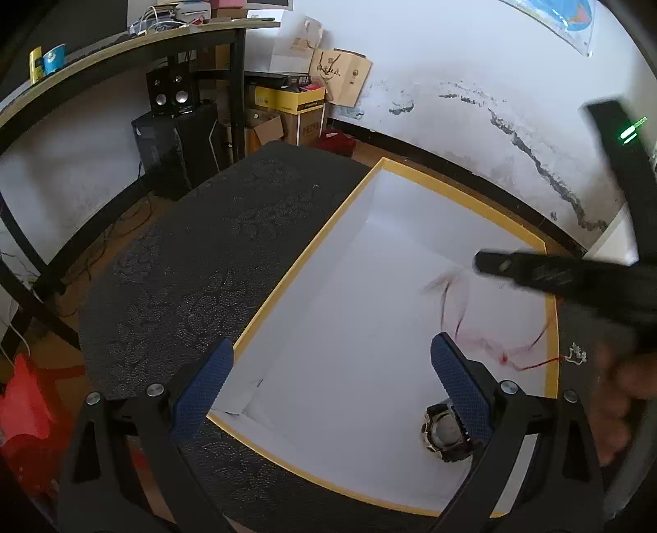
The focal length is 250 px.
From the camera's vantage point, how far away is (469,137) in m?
1.199

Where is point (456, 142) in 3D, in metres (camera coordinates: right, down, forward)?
(0.776, -0.752, 1.260)

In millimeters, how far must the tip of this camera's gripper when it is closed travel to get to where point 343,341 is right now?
127

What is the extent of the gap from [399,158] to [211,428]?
163.7 cm

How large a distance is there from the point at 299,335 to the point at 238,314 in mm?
71

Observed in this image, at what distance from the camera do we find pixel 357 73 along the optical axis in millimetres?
1132

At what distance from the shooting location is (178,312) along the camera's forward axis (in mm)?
244

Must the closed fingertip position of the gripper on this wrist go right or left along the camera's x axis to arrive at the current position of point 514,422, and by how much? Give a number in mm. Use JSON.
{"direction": "right", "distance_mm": 54}

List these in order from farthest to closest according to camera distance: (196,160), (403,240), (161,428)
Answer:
(196,160)
(403,240)
(161,428)

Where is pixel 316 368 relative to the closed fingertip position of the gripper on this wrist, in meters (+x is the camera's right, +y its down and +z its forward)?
(-0.012, 0.065, 0.098)

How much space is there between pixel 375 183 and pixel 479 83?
1.356m

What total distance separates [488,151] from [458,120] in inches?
10.32

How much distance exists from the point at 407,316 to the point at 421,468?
0.565 feet

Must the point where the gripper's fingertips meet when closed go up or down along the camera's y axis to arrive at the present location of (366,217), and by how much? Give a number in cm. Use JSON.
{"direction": "up", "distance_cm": 10.2}

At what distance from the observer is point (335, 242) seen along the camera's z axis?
0.800 feet

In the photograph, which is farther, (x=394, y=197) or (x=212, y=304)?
(x=394, y=197)

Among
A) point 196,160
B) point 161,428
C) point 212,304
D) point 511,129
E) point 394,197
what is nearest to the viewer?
point 161,428

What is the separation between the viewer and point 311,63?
3.769 ft

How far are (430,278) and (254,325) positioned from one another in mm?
246

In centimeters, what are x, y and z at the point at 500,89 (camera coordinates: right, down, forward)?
(95.0, -97.8, 88.6)

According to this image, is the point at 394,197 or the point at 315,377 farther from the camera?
the point at 394,197

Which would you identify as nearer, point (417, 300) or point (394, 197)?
point (417, 300)

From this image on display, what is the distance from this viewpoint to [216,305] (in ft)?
0.844

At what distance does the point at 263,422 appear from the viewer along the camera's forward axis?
18.8 centimetres

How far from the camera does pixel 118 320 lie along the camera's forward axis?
22.0 centimetres

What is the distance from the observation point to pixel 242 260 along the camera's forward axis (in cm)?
29.9

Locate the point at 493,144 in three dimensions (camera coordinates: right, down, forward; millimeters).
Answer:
(982, -728, 1139)
